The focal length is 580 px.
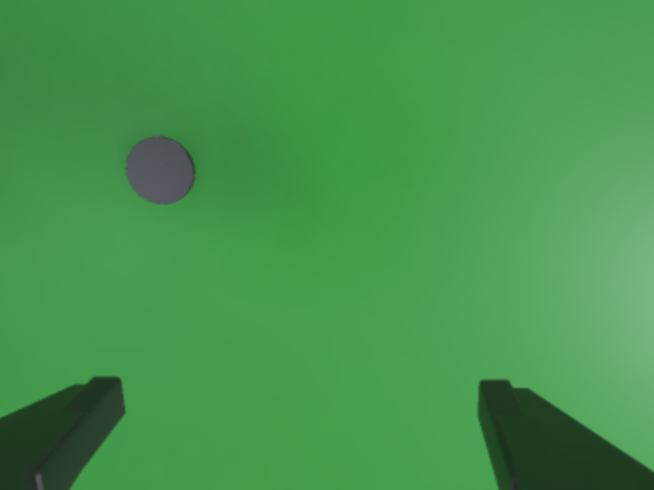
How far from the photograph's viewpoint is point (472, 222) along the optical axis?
17.3 centimetres

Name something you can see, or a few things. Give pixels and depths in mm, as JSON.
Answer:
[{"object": "coin", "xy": [159, 170], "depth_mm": 175}]

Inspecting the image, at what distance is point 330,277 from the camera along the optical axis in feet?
0.597

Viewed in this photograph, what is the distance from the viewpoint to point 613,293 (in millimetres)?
176

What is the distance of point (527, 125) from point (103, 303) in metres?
0.142

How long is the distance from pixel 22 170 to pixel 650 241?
191mm

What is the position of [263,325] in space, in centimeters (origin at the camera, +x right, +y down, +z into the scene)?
(-2.0, 2.6, 18.8)

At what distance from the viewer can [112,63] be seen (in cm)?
16.9

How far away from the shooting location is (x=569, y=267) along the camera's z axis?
0.574 feet

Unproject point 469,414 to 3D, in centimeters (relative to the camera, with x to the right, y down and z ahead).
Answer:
(4.8, 5.6, 19.1)

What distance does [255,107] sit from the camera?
0.169m

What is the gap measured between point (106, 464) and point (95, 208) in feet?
0.299

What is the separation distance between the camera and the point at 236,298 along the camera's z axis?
18.6 cm

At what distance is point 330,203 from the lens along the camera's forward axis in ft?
0.576

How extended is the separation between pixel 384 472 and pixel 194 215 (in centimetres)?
10.8
